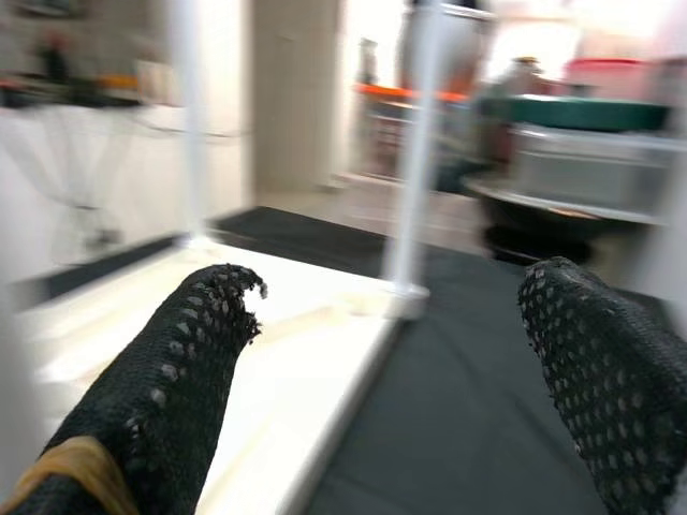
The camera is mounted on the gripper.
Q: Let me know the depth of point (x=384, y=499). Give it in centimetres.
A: 34.2 centimetres
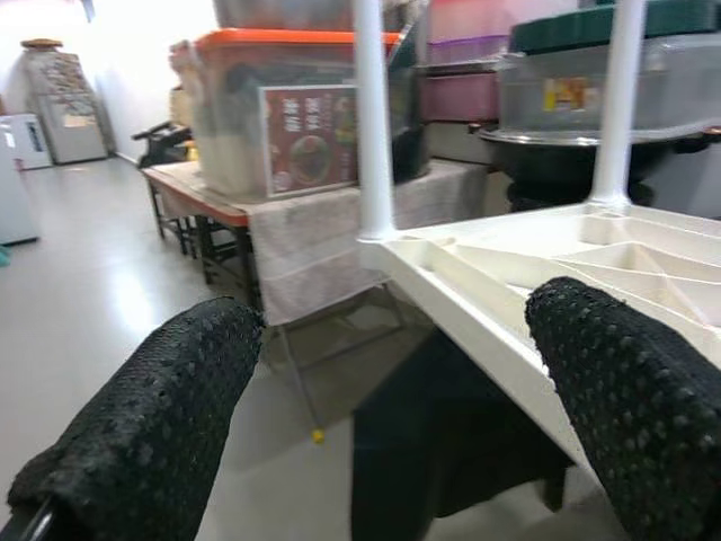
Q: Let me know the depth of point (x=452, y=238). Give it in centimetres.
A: 51.8 centimetres
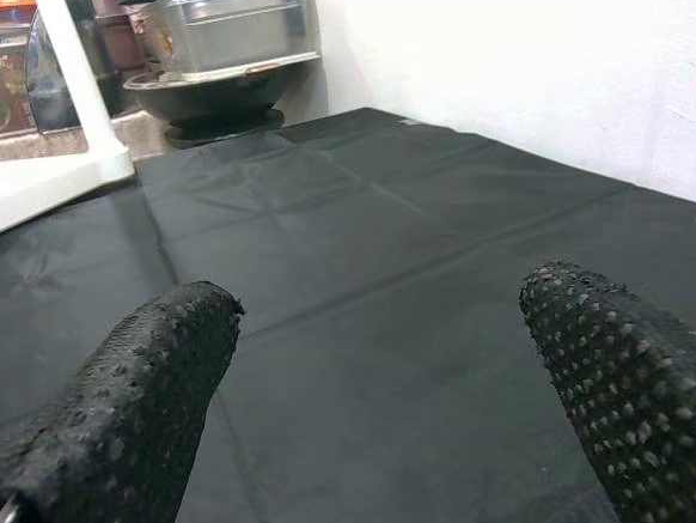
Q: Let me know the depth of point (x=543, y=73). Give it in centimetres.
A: 58.6 centimetres
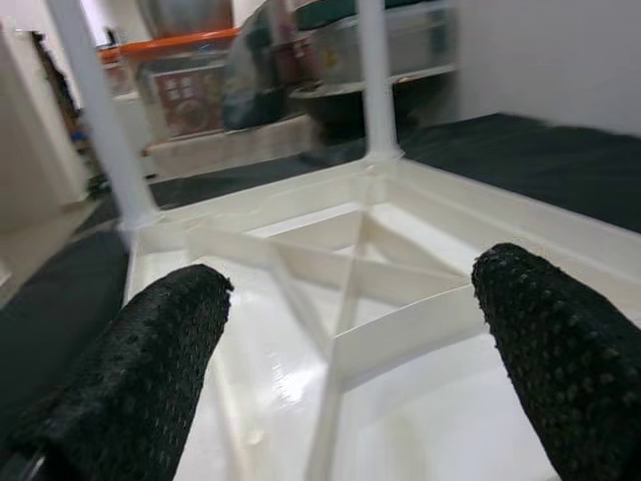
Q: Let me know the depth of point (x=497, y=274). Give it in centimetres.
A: 9.0 centimetres
